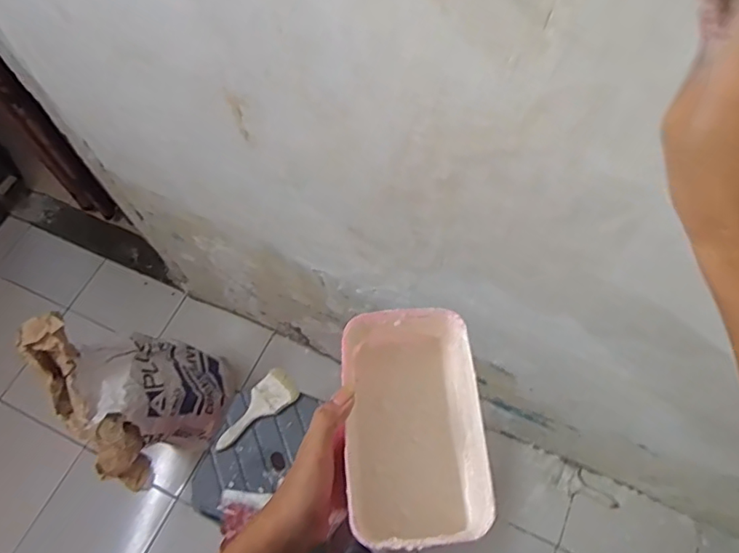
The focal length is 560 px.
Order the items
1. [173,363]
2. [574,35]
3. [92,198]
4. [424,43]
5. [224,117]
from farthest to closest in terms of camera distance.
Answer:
[92,198] → [173,363] → [224,117] → [424,43] → [574,35]

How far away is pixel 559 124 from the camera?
0.496m

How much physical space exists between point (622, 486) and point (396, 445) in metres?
1.185

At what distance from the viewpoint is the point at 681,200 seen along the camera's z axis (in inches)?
11.30

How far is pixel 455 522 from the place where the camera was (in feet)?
1.516

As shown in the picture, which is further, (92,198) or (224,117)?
(92,198)

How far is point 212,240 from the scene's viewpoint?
1207mm

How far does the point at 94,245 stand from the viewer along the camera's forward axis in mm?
1763

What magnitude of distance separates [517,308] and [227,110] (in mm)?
495

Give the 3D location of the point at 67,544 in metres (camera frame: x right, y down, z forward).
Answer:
(-0.782, 0.694, 1.453)

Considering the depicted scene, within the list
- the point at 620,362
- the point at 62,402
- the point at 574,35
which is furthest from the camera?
the point at 62,402

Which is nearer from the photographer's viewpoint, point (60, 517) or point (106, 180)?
point (106, 180)

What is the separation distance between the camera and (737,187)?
26.4 centimetres

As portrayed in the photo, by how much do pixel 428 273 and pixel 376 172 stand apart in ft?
0.776

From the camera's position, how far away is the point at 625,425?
1.056 meters

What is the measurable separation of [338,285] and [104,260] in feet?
3.302

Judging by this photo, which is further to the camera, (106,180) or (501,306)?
(106,180)

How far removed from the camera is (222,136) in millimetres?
781

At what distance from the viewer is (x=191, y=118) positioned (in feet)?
2.560

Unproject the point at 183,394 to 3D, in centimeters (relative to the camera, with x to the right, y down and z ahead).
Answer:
(-41.7, 26.6, 125.7)

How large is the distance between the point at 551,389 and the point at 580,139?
26.41 inches

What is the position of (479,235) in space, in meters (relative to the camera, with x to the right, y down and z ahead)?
(0.142, -0.053, 0.717)

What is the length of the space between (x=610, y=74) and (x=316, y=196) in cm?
47.0
